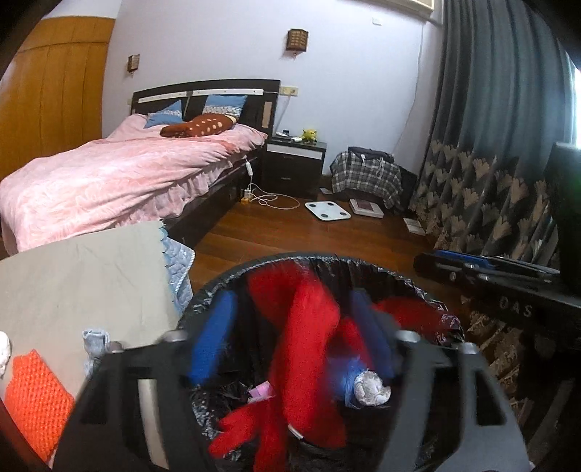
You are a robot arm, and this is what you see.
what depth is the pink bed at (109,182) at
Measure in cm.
approx. 56.2 centimetres
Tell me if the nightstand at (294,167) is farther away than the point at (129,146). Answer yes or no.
yes
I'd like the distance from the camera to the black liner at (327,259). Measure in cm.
approx. 34.5 centimetres
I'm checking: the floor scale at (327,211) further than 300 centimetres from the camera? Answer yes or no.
no
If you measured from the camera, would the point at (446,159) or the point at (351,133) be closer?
the point at (446,159)
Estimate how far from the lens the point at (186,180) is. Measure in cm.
approx. 96.1 centimetres
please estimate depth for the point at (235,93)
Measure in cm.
approx. 177.8 centimetres
